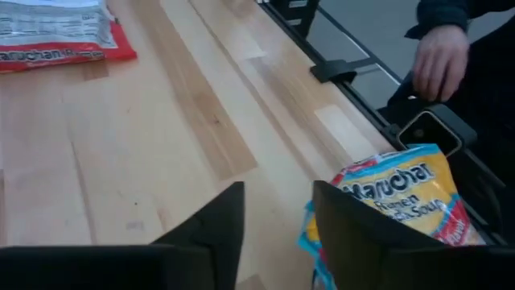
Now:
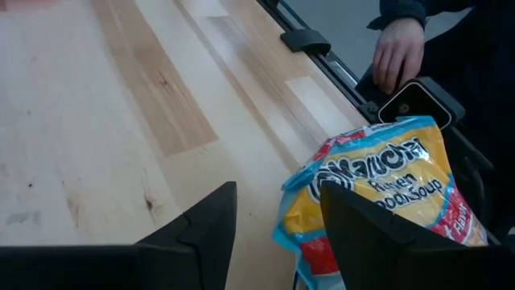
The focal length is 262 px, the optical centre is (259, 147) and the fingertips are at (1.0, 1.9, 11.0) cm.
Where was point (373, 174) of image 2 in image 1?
[381, 195]
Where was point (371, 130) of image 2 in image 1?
[381, 157]
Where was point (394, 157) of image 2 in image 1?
[401, 180]
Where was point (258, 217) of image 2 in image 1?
[289, 227]
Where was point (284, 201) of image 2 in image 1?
[308, 215]
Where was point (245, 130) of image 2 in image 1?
[280, 158]
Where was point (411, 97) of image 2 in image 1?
[425, 124]
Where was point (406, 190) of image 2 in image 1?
[408, 209]
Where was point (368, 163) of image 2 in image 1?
[376, 186]
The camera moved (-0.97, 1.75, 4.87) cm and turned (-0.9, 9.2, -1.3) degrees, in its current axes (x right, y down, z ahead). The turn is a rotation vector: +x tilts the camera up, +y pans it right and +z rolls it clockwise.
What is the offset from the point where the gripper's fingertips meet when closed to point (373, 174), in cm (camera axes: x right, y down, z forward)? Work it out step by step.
In image 1: (381, 195)
Lens distortion: small
Corrected for the turn = (381, 195) rotated by (0.9, -9.2, 1.3) degrees = (332, 190)
Shift in x = 332 - 373 = -41 px
Pixels from centre = 332 - 259 = 73 px
Depth = (focal length * move right - pixels from centre * move ahead) / shift = (262 * (-0.97) - 73 * 4.87) / (-41) = (-254.14 - 355.51) / (-41) = -609.65 / (-41) = 14.9 cm
Right of the camera = (x - centre x) * depth / focal length = (373 - 259) * 14.9 / 262 = 6.5 cm
Down from the camera = (y - centre y) * depth / focal length = (174 - 147) * 14.9 / 262 = 1.5 cm
Offset = (right, down, depth) - fingertips = (6.5, 1.5, 14.9) - (1.0, 1.9, 11.0) = (5.5, -0.4, 3.9) cm
Between the fingers? no
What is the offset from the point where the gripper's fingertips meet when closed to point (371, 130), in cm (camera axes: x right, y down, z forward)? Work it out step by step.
In image 1: (381, 157)
Lens distortion: small
Corrected for the turn = (381, 157) rotated by (0.9, -9.2, 1.3) degrees = (333, 155)
Shift in x = 333 - 371 = -38 px
Pixels from centre = 333 - 259 = 74 px
Depth = (focal length * move right - pixels from centre * move ahead) / shift = (262 * (-0.97) - 74 * 4.87) / (-38) = (-254.14 - 360.38) / (-38) = -614.52 / (-38) = 16.2 cm
Right of the camera = (x - centre x) * depth / focal length = (371 - 259) * 16.2 / 262 = 6.9 cm
Down from the camera = (y - centre y) * depth / focal length = (130 - 147) * 16.2 / 262 = -1.1 cm
Offset = (right, down, depth) - fingertips = (6.9, -1.1, 16.2) - (1.0, 1.9, 11.0) = (5.9, -3.0, 5.2) cm
Between the fingers? no
